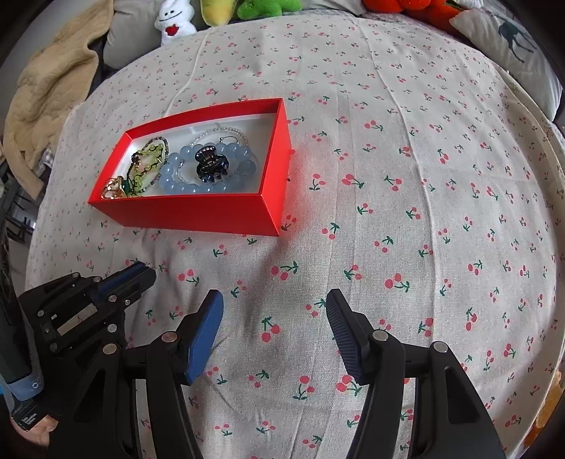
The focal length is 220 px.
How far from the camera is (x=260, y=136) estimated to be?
0.493 feet

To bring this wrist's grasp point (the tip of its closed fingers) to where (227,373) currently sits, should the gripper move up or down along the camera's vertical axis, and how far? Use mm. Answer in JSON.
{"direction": "down", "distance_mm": 55}

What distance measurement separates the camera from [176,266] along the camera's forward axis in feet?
0.546

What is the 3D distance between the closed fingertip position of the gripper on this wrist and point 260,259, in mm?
37

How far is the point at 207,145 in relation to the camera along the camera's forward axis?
15.2 cm

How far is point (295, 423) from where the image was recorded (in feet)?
0.333

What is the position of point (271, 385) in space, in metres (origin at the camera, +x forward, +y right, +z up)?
(0.116, -0.003, -0.094)

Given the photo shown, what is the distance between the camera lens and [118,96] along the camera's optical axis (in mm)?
308

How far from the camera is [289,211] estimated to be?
0.162 metres

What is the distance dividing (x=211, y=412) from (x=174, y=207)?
0.146m

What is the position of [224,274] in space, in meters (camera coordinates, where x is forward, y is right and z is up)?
(0.158, -0.039, -0.026)

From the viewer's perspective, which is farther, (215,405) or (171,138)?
(171,138)

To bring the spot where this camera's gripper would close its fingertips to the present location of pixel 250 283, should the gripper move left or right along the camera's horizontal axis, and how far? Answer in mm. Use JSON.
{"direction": "left", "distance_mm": 20}

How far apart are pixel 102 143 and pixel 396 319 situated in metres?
0.473

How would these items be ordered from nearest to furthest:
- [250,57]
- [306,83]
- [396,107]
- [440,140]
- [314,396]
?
[314,396]
[440,140]
[396,107]
[306,83]
[250,57]

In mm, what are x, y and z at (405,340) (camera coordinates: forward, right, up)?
(115, 86, -68)

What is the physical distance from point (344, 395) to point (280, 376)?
0.044 metres

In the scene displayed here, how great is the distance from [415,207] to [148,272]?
219 mm

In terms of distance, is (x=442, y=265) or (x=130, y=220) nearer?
(x=442, y=265)

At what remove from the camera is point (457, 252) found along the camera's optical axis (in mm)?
124

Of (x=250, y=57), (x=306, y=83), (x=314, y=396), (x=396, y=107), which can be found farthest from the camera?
(x=250, y=57)

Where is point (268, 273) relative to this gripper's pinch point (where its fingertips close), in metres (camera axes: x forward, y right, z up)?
(0.020, -0.007, 0.013)

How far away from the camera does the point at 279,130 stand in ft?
0.449

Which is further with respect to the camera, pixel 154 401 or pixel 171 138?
pixel 171 138

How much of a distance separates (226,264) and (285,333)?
2.61 inches

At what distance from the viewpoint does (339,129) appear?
182 mm

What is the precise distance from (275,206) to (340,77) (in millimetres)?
216
